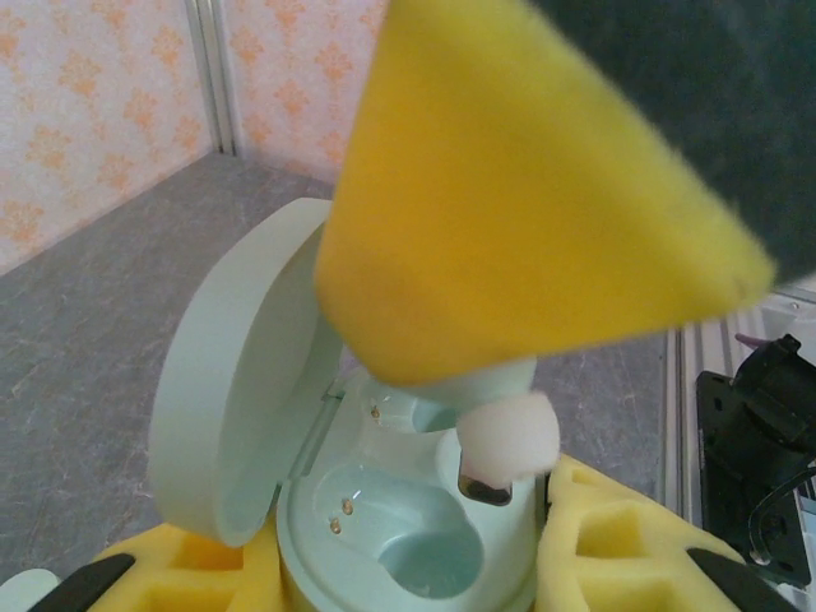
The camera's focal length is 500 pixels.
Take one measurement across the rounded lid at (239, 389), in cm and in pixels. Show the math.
Actual size ≈ 4.7 cm
Edges: (183, 527), (318, 200)
Size in the image = √((318 − 183)² + (527 − 200)²) = 354 px
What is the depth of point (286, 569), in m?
0.062
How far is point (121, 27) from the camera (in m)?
0.623
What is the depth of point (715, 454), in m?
0.437
